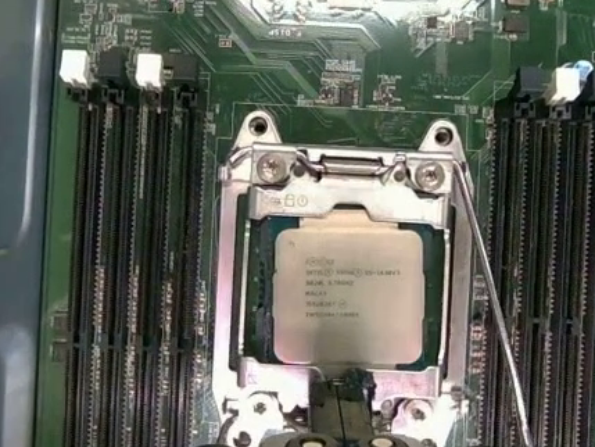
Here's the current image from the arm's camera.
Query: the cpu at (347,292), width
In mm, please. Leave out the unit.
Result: 43
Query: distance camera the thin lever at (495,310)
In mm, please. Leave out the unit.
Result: 166
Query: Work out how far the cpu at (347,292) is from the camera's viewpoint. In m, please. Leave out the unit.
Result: 0.159
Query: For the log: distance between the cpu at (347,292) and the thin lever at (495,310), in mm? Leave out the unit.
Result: 47
